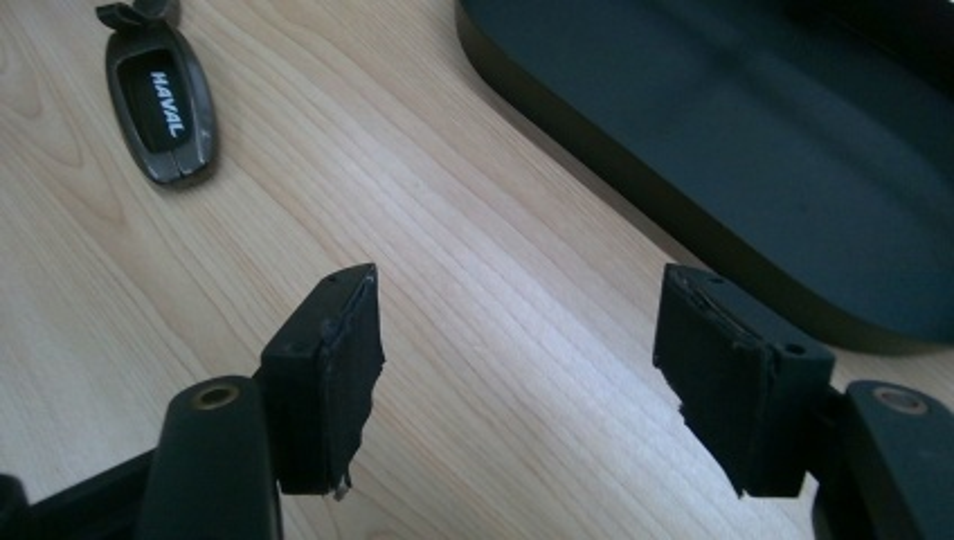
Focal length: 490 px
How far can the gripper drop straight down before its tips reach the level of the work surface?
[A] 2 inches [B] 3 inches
[B] 3 inches
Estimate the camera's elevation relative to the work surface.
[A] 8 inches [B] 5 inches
[A] 8 inches
